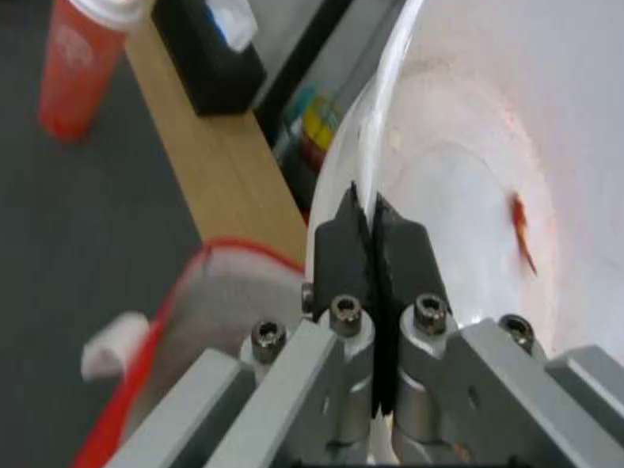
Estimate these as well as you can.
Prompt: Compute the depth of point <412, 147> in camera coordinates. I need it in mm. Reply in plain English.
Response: That's 203 mm.

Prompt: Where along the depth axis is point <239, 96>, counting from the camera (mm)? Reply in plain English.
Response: Close to 749 mm.

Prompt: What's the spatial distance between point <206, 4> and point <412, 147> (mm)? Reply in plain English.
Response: My estimate is 649 mm.

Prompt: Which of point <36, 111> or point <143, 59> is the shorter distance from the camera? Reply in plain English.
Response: Point <36, 111> sits closer.

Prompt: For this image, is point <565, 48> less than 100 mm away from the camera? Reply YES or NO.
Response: NO

